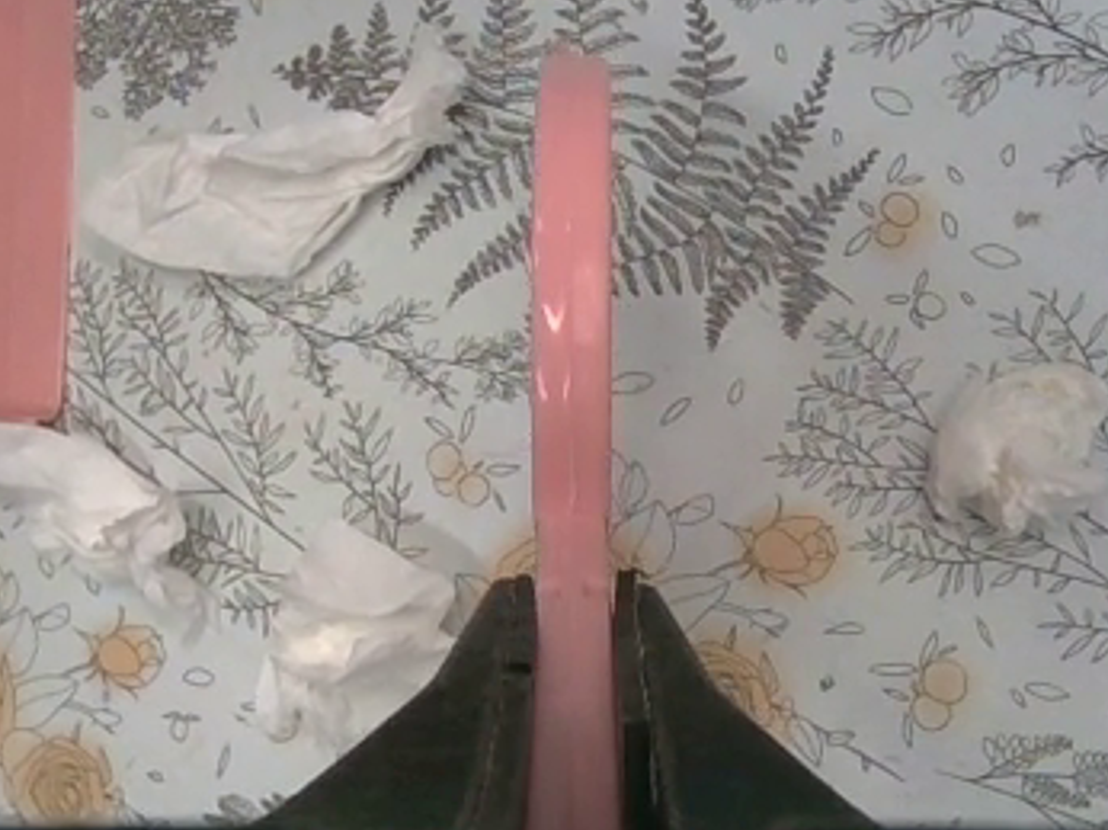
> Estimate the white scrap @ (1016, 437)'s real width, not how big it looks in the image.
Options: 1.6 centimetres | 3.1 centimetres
3.1 centimetres
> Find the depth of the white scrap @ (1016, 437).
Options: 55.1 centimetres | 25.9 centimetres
25.9 centimetres
